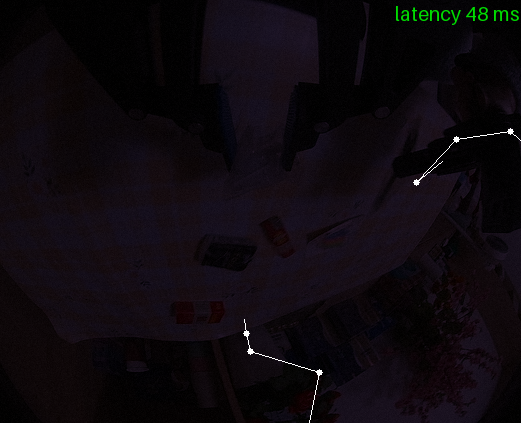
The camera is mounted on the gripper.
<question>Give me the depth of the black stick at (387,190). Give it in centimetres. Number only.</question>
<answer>28.9</answer>
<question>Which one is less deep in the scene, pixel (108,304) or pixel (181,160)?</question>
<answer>pixel (181,160)</answer>
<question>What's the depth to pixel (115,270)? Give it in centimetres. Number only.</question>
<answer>21.4</answer>
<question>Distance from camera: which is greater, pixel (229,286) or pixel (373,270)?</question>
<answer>pixel (373,270)</answer>
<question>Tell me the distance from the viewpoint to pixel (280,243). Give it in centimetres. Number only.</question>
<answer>26.3</answer>
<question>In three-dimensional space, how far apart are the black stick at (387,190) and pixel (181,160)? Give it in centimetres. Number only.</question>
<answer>31.2</answer>
